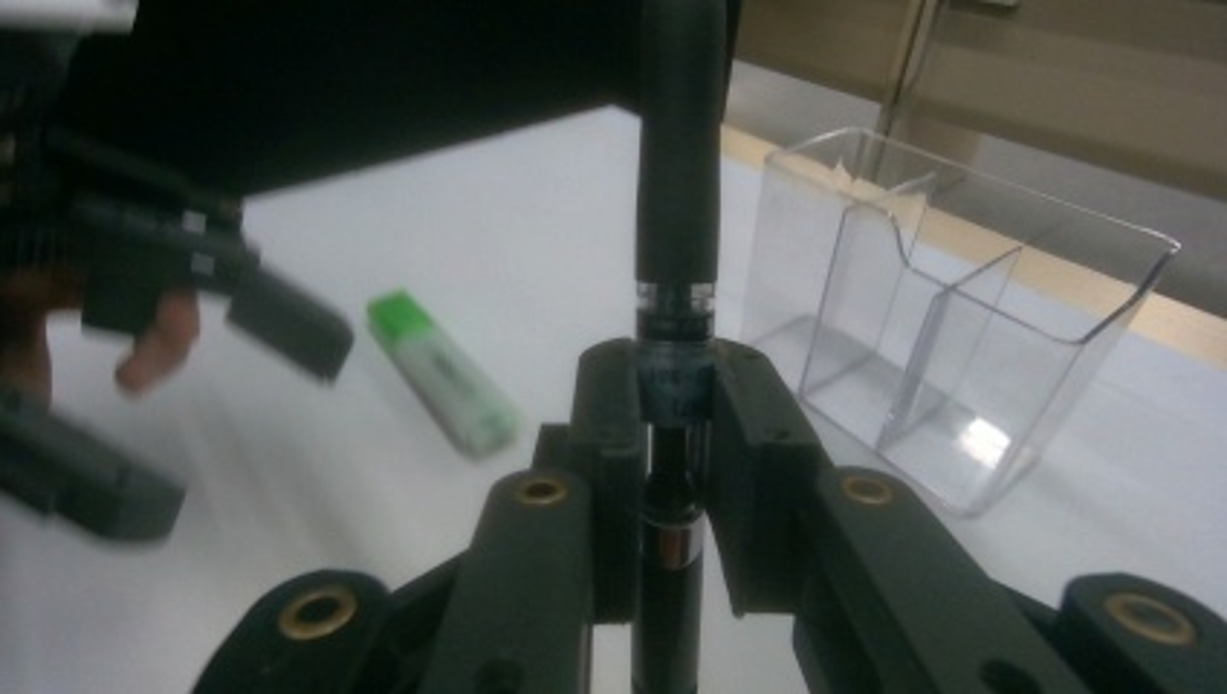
Prompt: What's the actual width across the green-capped highlighter?
1. 8.1 cm
2. 13.9 cm
3. 2.7 cm
4. 4.7 cm
Response: 3

Prompt: I want to know how far the green-capped highlighter is from the camera.
1. 13.2 cm
2. 3.3 cm
3. 6.6 cm
4. 26.3 cm
Response: 4

